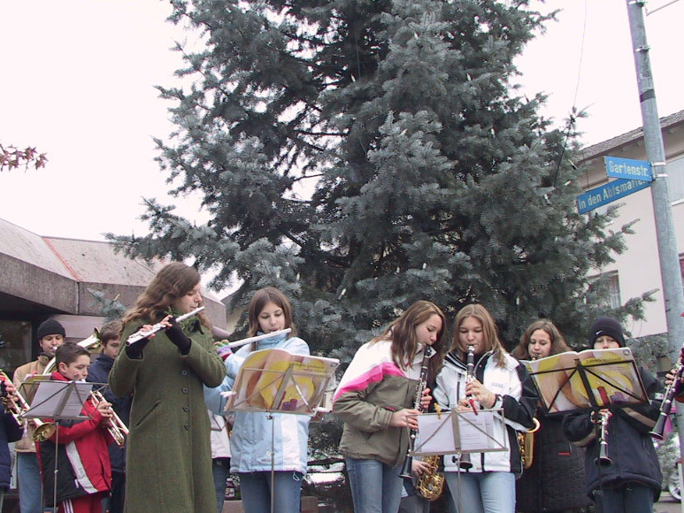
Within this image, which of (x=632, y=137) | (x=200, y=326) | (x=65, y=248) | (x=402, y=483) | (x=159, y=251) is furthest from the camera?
(x=632, y=137)

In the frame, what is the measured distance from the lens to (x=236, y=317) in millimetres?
9902

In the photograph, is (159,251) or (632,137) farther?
(632,137)

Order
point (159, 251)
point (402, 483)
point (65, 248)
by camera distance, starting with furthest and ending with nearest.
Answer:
1. point (65, 248)
2. point (159, 251)
3. point (402, 483)

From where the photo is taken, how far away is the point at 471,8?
944cm

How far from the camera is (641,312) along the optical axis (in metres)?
9.22

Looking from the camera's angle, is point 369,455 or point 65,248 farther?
point 65,248

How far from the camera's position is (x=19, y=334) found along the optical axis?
1258 centimetres

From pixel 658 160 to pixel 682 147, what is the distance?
2219cm

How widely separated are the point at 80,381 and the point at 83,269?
7.32 meters

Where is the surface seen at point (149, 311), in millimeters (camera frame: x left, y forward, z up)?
(1067, 4960, -307)

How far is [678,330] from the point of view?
8.41 metres

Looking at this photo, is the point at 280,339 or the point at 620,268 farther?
the point at 620,268

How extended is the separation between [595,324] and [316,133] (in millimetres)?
4452

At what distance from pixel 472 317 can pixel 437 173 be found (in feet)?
9.42

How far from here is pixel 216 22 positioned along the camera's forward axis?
9521 millimetres

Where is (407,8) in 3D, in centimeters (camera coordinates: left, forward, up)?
(-65, 892, 246)

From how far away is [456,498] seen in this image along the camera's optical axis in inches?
230

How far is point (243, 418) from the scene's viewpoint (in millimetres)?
5884

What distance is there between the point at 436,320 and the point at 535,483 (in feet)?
6.17

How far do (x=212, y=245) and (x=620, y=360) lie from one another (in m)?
4.34

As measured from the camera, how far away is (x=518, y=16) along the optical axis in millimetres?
9620

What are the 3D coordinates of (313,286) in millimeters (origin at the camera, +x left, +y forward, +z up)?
(307, 9707, -320)
